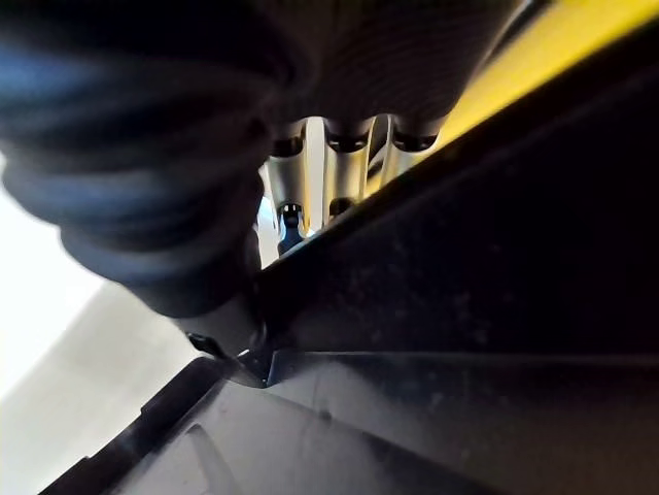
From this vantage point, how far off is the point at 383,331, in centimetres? about 7.6 centimetres
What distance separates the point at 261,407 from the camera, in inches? about 4.5 inches
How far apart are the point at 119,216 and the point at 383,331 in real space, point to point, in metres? about 0.060 metres
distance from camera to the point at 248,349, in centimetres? about 11.2 centimetres
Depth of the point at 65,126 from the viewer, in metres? about 0.046 metres
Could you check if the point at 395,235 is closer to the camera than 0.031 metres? no
